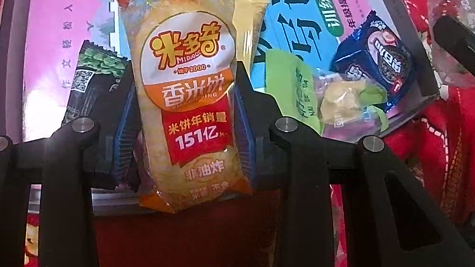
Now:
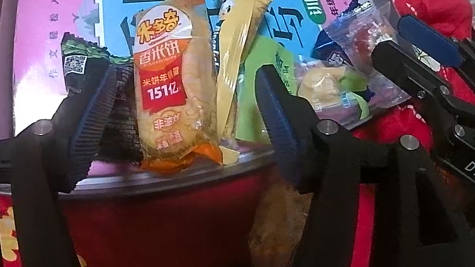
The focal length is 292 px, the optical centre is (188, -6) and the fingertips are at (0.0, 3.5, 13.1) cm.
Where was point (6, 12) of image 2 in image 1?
[17, 17]
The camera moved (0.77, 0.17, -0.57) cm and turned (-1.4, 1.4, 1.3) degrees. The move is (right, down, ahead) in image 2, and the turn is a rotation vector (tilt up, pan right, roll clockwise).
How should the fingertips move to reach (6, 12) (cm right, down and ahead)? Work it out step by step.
In image 1: (17, 17)
Lens distortion: too large to triangulate
Estimated depth ≈ 15.6 cm
Right of the camera ≈ -11.3 cm
Down from the camera ≈ 1.1 cm
From the fingertips = (right, down, depth) − fingertips = (-11.3, 1.1, 15.6) − (0.0, 3.5, 13.1) = (-11.3, -2.4, 2.5) cm
Between the fingers? no
